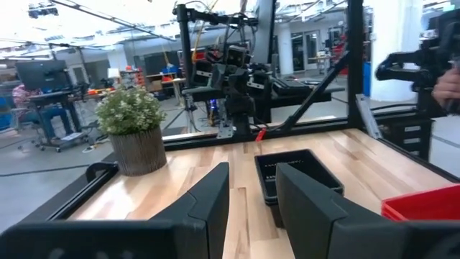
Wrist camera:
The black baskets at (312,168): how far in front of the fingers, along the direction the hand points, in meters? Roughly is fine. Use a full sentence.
To be level with the black baskets at (312,168), the gripper must still advance 0.28 meters.
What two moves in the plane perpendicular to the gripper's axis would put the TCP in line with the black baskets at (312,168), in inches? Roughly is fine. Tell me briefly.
The gripper should go 5 inches right and 6 inches down.
